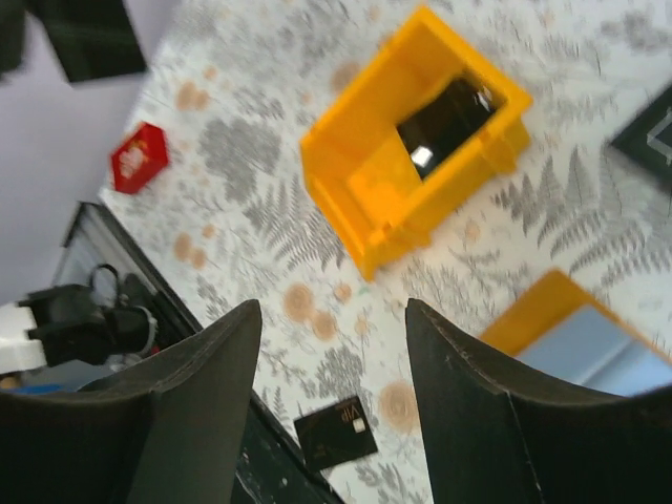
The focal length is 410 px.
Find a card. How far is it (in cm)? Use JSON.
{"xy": [334, 435], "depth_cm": 39.1}
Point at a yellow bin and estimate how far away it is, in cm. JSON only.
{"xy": [364, 184], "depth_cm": 39.8}
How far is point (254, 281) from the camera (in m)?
0.472
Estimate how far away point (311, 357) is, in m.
0.416
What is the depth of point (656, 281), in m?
0.268
